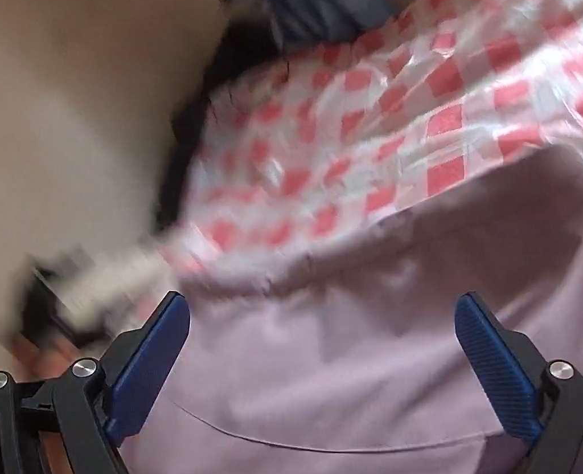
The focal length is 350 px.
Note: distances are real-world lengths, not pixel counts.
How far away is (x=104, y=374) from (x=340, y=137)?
0.63m

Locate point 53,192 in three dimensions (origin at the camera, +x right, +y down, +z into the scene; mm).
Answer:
(-697, -106, 850)

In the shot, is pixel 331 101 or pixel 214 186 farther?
pixel 214 186

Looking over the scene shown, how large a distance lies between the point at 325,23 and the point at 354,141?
434 millimetres

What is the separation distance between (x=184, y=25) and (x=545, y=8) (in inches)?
48.21

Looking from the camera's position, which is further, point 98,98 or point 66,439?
point 98,98

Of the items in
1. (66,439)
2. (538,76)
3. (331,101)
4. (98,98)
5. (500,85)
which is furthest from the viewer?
(98,98)

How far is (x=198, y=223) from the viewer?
75.8 centimetres

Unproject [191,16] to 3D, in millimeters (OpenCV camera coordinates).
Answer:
(-393, -804, 1086)

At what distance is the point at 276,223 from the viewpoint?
668mm

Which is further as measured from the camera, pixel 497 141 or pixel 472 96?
pixel 472 96

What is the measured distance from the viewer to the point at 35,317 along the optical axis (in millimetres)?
354

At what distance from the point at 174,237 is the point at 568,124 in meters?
0.73

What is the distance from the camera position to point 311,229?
567mm

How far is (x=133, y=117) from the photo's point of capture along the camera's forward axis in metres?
1.02

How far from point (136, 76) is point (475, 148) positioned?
1.11 m

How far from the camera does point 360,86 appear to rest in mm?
641

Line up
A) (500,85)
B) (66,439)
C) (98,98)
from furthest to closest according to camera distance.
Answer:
(98,98), (500,85), (66,439)

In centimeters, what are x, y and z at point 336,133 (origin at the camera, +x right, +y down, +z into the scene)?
(8.7, -20.0, 65.4)

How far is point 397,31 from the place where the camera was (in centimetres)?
69.4

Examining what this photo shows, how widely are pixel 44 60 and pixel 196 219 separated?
31.73 inches

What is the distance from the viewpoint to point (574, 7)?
0.937 ft

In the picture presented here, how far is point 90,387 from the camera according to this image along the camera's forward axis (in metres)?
0.07
